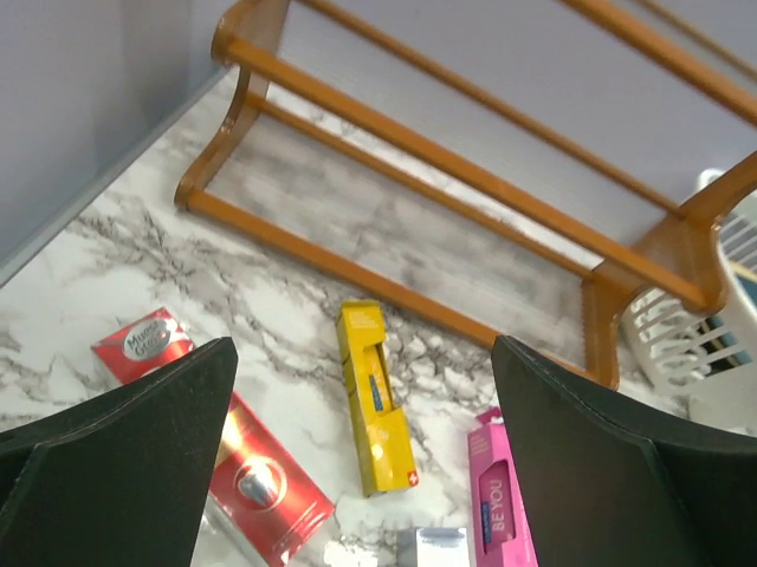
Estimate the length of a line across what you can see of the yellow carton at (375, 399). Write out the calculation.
True size: about 16.2 cm
Opposite edges: (359, 301), (391, 489)
Apparent size = sqrt((391 - 359)^2 + (489 - 301)^2) = 191 px
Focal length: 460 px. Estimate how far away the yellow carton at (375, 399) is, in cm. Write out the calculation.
Depth = focal length * true size / apparent size = 460 * 16.2 / 191 = 39.0 cm
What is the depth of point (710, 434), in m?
0.071
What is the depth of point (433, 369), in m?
0.461
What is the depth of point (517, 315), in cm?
54.6
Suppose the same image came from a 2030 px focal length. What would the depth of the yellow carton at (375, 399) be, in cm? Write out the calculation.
Depth = focal length * true size / apparent size = 2030 * 16.2 / 191 = 172.2 cm
